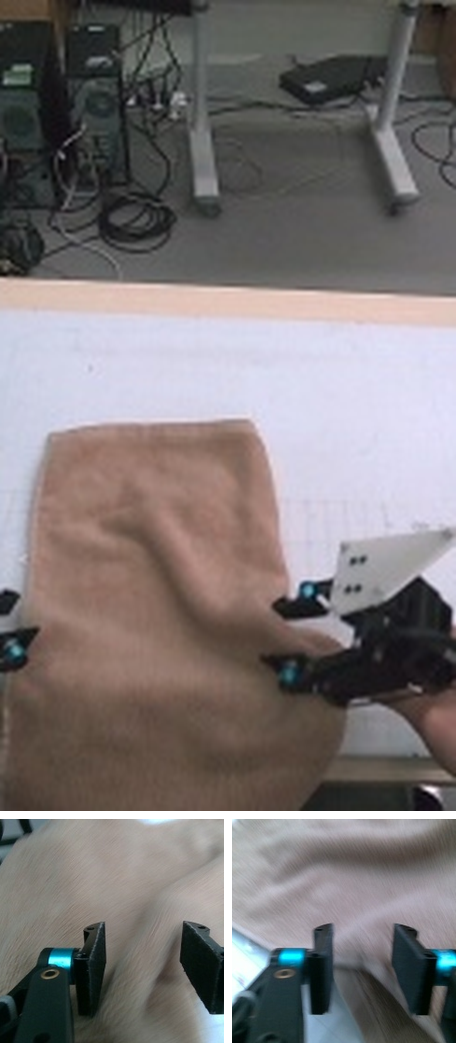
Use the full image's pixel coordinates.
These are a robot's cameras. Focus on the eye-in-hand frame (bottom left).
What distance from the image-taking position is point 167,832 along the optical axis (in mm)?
274

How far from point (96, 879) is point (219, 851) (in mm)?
162

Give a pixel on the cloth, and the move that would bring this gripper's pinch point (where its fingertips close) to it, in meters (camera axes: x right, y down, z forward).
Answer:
(159, 879), offset (0.037, -0.063, 0.107)

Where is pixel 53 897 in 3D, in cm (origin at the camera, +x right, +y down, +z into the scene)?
(-5.5, -3.2, 19.6)

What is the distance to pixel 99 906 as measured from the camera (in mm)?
190

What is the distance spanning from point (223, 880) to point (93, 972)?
17.1 centimetres

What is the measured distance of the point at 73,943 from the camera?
0.16 meters

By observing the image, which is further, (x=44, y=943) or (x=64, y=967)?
(x=44, y=943)

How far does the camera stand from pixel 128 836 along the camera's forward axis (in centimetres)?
24.9

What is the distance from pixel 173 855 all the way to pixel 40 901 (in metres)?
0.17

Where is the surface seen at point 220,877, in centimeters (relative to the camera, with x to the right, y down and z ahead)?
(10.5, -5.2, 19.0)

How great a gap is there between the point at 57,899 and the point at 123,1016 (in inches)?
5.28

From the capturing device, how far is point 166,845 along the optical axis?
10.13 inches

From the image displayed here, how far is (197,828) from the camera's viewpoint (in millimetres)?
281

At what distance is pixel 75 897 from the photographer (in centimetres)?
19.4

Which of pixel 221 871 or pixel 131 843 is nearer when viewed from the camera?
pixel 221 871

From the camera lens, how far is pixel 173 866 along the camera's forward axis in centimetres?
23.2

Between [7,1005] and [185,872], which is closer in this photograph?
[7,1005]
